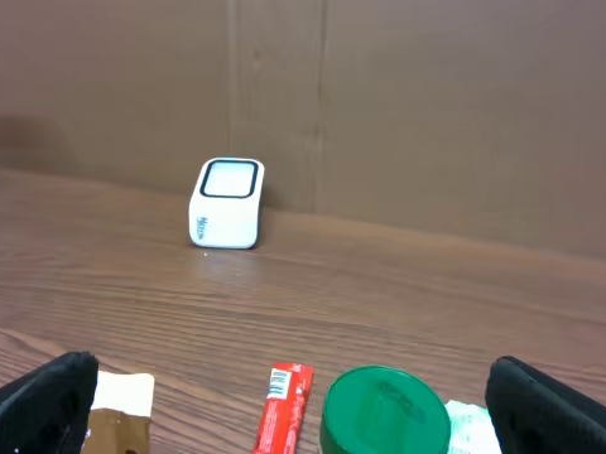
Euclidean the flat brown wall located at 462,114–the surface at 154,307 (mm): 447
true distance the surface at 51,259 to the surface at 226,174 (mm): 245
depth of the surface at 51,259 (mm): 496
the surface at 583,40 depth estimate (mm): 471
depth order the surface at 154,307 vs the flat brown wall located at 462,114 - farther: flat brown wall located at 462,114
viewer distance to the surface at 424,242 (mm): 586
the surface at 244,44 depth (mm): 592
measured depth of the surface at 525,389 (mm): 81
